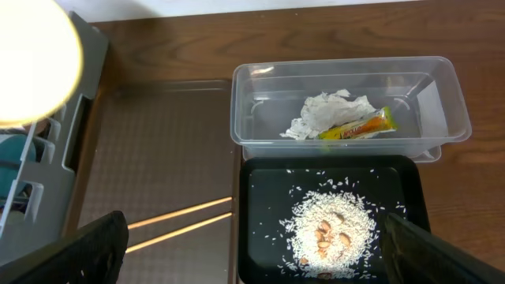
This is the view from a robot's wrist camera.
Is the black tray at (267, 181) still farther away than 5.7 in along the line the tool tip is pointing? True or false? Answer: True
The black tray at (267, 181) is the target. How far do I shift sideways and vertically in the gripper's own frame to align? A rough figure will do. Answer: Right 1 in / down 7 in
